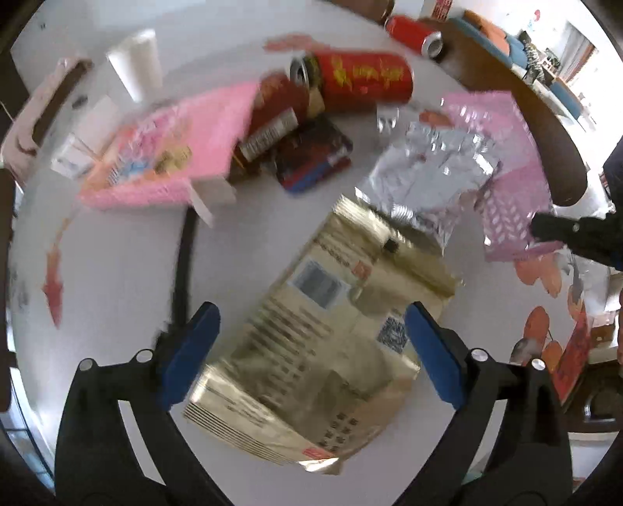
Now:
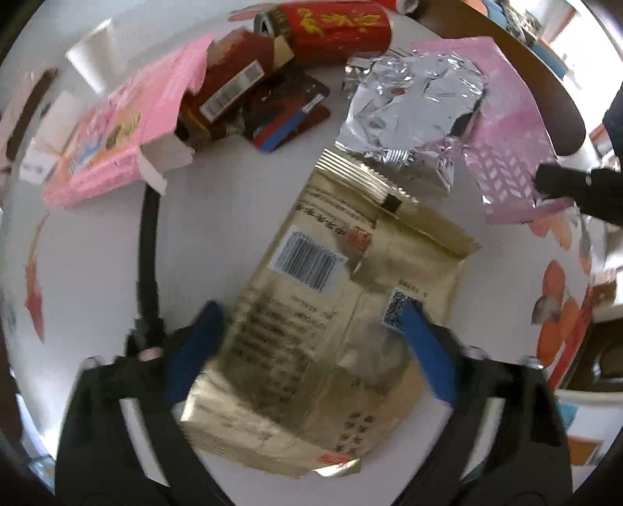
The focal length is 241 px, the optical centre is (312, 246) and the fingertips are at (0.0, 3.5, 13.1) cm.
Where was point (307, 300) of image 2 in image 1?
[313, 314]
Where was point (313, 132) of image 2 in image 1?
[334, 179]
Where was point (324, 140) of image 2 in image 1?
[342, 186]
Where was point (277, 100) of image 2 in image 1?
[306, 149]
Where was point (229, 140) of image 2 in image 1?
[261, 177]
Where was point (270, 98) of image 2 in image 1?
[301, 146]
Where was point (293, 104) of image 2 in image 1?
[320, 154]
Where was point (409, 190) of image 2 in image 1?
[408, 237]
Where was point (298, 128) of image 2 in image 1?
[322, 176]
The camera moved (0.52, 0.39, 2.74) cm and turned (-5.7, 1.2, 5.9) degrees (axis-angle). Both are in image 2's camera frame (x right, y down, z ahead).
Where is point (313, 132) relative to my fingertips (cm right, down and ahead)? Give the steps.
Match in image 1: (334, 179)
Lens distortion: too large to triangulate
Depth by eye ~ 14.1 cm
Right of the camera ~ 0.1 cm
Down from the camera ~ -7.2 cm
Offset = (right, down, depth) - fingertips = (0.1, -7.2, 14.1) - (0.0, 3.5, 13.1) = (0.1, -10.7, 1.0) cm
Between the fingers? no
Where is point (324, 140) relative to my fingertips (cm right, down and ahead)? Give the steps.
Match in image 1: (342, 186)
Lens distortion: too large to triangulate
Depth by eye ~ 14.1 cm
Right of the camera ~ 0.7 cm
Down from the camera ~ -6.6 cm
Offset = (right, down, depth) - fingertips = (0.7, -6.6, 14.1) - (0.0, 3.5, 13.1) = (0.7, -10.1, 1.0) cm
Between the fingers? no
